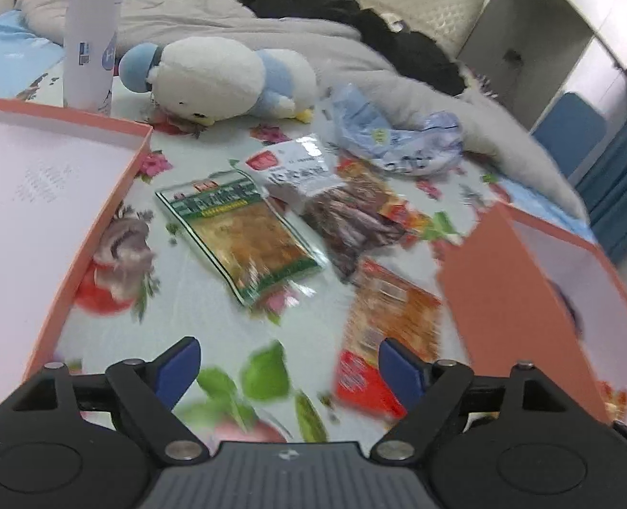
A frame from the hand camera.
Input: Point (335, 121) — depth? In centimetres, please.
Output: 51.1 cm.
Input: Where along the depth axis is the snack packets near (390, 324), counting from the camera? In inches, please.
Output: 12.7 in.
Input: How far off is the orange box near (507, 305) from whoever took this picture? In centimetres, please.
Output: 30.3 cm.
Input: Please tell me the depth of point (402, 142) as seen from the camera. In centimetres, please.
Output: 52.0 cm.
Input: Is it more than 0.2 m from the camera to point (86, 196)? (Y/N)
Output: Y.
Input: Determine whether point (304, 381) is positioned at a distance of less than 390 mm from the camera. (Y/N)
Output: Y.
